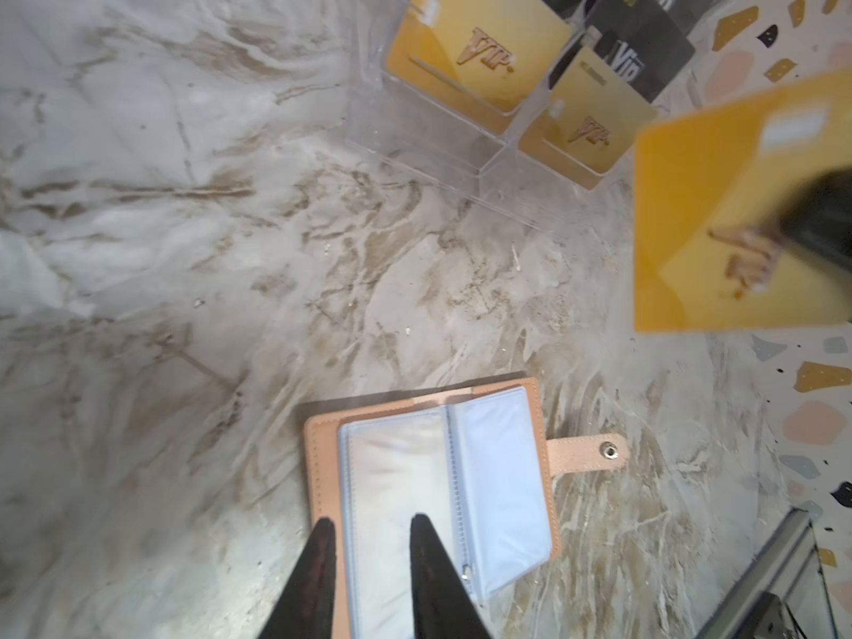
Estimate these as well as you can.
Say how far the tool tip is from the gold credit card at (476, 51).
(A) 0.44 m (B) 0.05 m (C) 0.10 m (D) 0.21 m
(D)
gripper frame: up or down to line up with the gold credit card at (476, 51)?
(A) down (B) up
(B)
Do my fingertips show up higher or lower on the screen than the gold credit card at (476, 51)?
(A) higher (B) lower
(B)
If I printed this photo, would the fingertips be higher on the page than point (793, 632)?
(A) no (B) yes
(B)
